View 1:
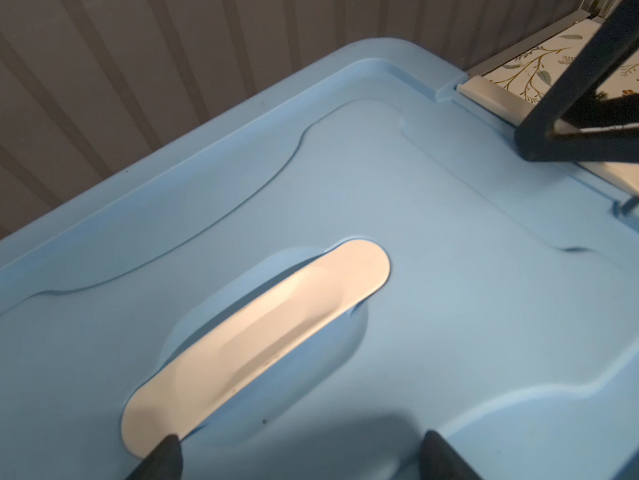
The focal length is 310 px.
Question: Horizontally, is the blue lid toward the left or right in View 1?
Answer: right

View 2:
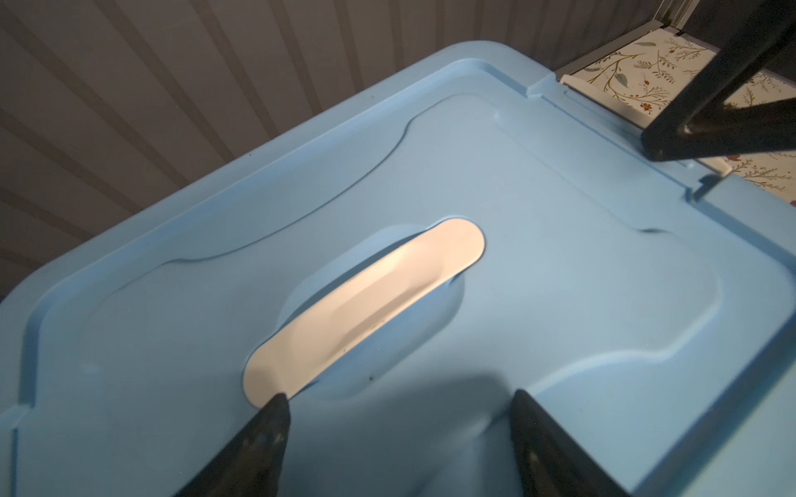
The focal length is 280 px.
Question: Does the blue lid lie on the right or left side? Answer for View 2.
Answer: right

